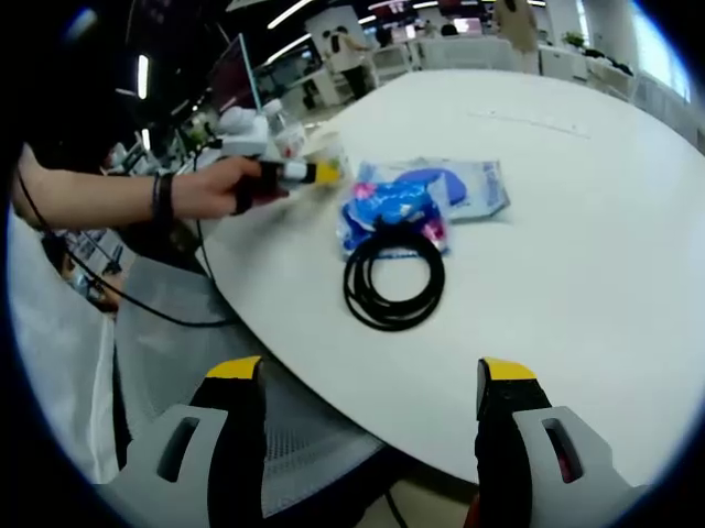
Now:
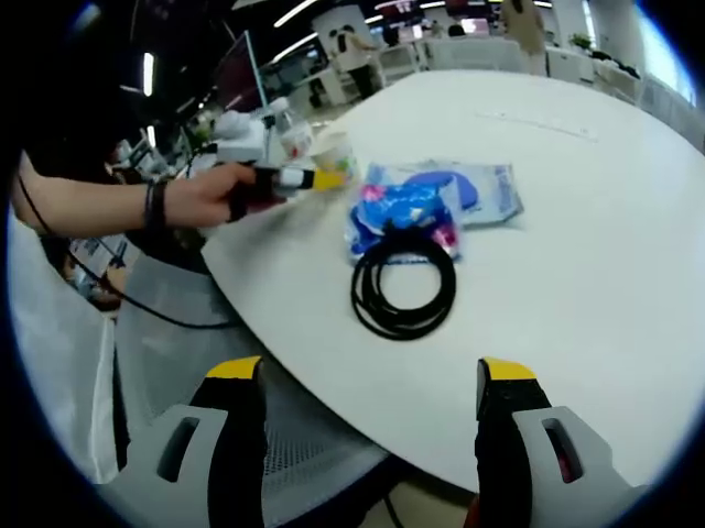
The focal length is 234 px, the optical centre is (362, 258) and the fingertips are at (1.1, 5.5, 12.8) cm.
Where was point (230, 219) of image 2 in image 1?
[235, 212]
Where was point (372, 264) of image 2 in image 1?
[364, 259]
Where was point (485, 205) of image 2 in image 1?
[473, 200]
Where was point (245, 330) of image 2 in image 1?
[242, 327]
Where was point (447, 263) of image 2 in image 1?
[436, 257]
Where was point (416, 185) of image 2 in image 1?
[407, 182]
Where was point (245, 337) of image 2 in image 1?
[243, 334]
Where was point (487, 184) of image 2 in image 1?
[475, 180]
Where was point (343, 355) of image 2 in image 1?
[336, 348]
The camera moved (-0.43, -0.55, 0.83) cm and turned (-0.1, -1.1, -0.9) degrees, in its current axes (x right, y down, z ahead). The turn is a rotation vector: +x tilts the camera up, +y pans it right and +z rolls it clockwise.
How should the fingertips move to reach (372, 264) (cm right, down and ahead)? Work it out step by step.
In image 1: (364, 259)
Lens distortion: small
Without the rotation = (364, 259) rotated by (0.1, 1.1, 0.9) degrees = (368, 259)
Parallax in y = 259 - 264 = -5 px, too small to triangulate
Estimated depth: about 24.3 cm
Right of the camera = (x - centre x) * depth / focal length = (372 - 362) * 24.3 / 234 = 1.0 cm
Down from the camera = (y - centre y) * depth / focal length = (264 - 258) * 24.3 / 234 = 0.6 cm
Offset = (right, down, depth) - fingertips = (1.0, 0.6, 24.3) - (1.1, 5.5, 12.8) = (-0.1, -4.9, 11.5) cm
Would closing now pinch that exact spot? no
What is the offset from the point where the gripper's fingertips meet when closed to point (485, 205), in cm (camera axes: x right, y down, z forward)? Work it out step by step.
In image 1: (473, 200)
Lens distortion: too large to triangulate
Estimated depth: about 23.8 cm
Right of the camera: about 14.2 cm
Down from the camera: about -6.1 cm
Offset = (right, down, depth) - fingertips = (14.2, -6.1, 23.8) - (1.1, 5.5, 12.8) = (13.1, -11.6, 11.0) cm
Would closing now pinch that exact spot? no
